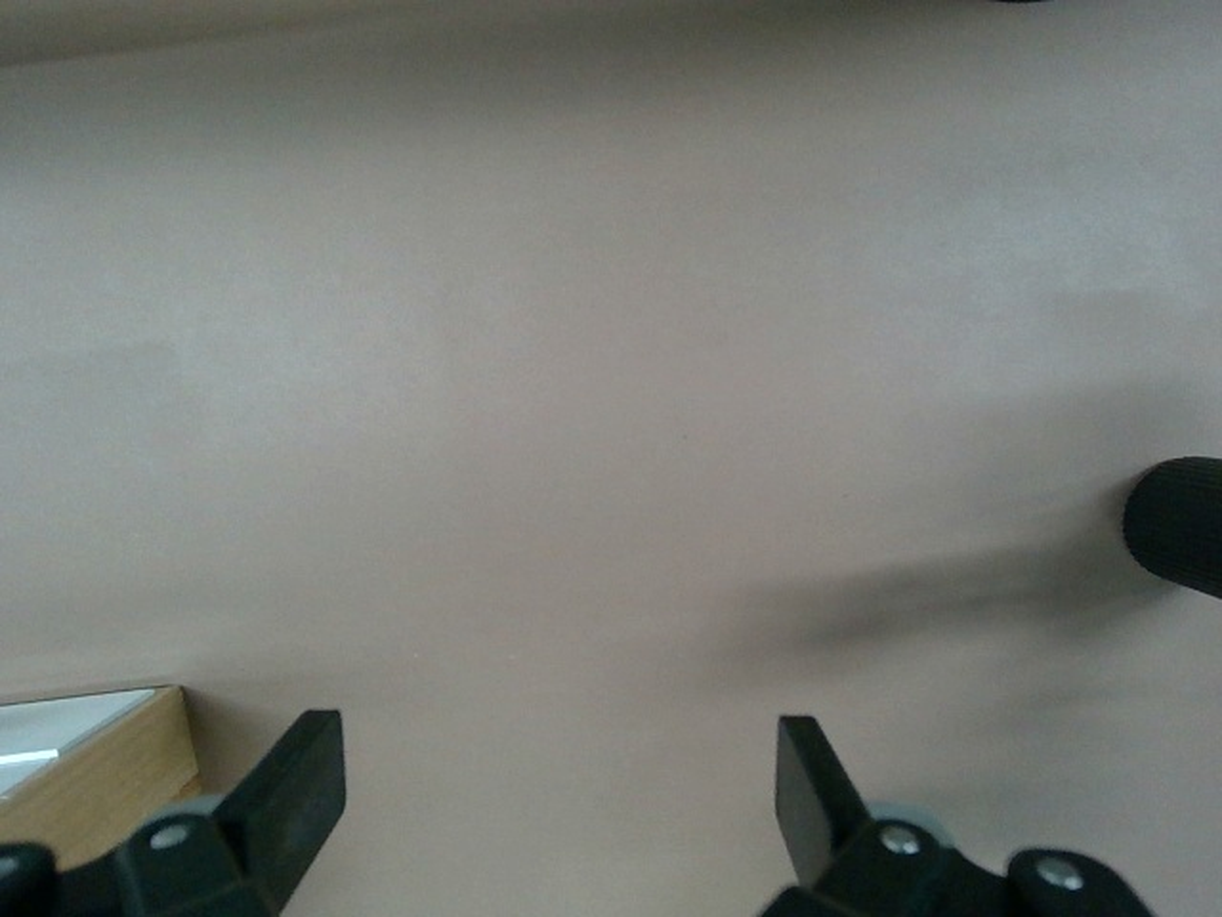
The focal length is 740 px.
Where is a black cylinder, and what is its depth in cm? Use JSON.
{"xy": [1173, 511], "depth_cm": 51.3}
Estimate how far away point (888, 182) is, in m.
0.534
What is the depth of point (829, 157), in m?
0.533
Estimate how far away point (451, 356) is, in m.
0.553
